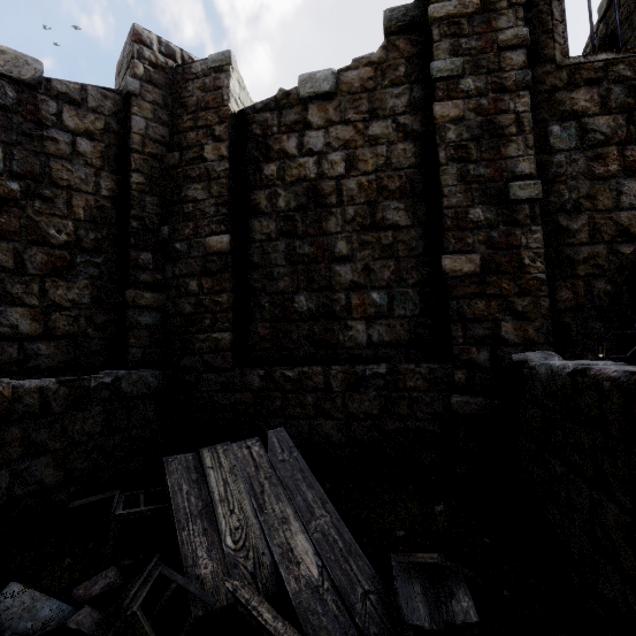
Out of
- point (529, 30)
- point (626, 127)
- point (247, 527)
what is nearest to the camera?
point (247, 527)

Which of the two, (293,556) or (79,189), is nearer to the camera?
(293,556)

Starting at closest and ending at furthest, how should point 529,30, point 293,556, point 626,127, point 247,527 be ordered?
1. point 293,556
2. point 247,527
3. point 626,127
4. point 529,30

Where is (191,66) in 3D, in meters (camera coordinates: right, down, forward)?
(-2.32, -4.61, 6.85)

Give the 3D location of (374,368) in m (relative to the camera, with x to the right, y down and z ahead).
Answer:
(0.85, 0.78, 5.55)

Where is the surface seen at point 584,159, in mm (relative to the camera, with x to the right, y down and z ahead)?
(3861, -2288, 5306)

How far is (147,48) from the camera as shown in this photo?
6.65 meters

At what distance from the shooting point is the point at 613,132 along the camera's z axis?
5.26 metres

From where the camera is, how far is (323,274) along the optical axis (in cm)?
612

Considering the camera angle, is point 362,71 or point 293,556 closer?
point 293,556

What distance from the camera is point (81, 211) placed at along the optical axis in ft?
19.8

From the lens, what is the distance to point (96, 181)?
6.20m

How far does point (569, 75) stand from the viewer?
18.0 feet

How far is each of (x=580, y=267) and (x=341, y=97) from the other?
183 inches

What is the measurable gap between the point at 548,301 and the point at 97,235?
6.97 meters

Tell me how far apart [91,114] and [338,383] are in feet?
19.8

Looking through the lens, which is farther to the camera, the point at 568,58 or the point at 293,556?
the point at 568,58

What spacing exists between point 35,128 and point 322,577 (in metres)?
7.21

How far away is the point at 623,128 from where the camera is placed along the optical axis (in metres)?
5.24

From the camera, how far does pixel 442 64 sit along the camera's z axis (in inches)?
219

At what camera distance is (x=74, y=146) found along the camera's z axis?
6.04 meters

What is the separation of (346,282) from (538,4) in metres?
5.20

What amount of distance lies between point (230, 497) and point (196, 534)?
46 centimetres
